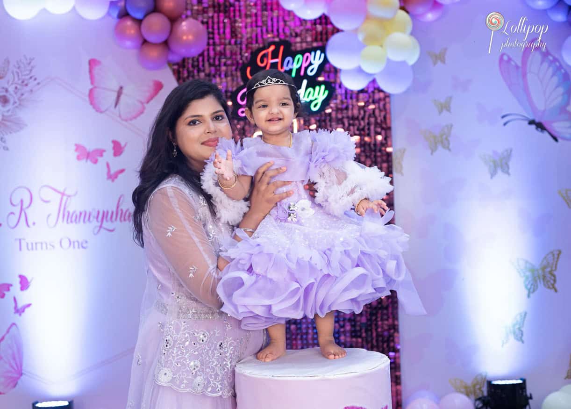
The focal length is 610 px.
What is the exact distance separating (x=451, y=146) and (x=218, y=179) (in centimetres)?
248

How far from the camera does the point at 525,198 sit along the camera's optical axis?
4.17 m

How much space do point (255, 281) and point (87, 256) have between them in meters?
2.58

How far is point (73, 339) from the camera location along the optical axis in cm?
408

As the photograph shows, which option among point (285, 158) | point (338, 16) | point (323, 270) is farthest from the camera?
point (338, 16)

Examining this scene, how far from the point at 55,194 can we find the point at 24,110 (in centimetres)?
61

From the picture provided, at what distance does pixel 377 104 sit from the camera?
13.8 ft

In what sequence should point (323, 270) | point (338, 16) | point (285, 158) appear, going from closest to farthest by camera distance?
point (323, 270) → point (285, 158) → point (338, 16)

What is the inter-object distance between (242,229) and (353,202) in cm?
41

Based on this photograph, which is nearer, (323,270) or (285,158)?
(323,270)

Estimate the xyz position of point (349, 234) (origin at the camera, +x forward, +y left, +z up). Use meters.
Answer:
(2.01, -0.21, -0.10)

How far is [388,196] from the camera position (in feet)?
13.7

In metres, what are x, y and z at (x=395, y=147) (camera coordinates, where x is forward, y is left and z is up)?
(4.22, -0.76, 0.40)

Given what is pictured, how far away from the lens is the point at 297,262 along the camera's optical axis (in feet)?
6.18

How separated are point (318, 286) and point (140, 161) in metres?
2.55

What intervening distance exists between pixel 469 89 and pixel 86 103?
2.63 meters

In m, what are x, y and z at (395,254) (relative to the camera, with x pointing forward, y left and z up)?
(2.00, -0.36, -0.17)

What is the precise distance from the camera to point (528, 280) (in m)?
4.14

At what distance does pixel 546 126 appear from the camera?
4164 millimetres

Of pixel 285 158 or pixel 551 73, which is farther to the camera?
pixel 551 73

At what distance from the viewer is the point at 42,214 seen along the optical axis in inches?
162

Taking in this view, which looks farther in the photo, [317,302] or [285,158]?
[285,158]

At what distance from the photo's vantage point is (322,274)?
1869 mm
